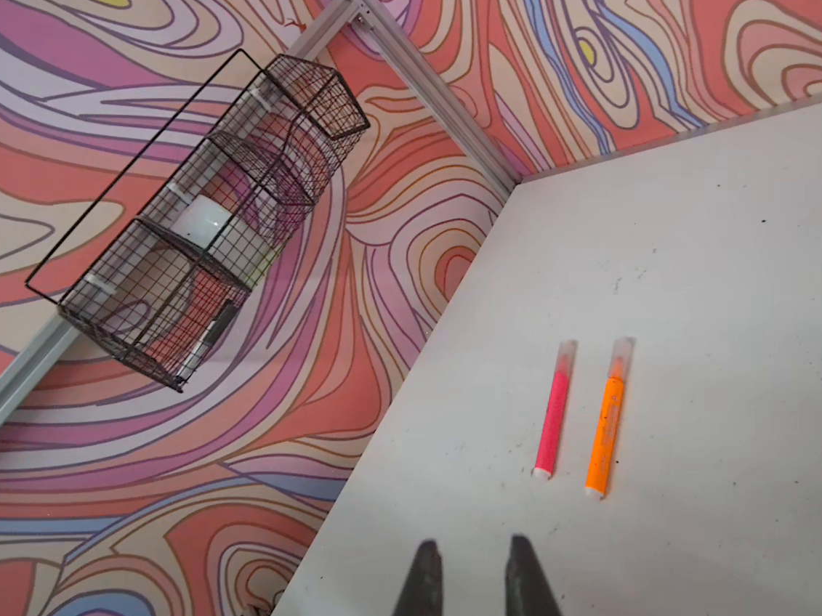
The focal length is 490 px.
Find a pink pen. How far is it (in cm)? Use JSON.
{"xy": [570, 345], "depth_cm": 50.5}
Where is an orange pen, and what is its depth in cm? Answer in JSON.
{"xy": [604, 447], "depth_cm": 40.1}
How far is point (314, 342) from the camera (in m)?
0.709
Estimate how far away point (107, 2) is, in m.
0.569
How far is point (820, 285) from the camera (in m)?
0.366
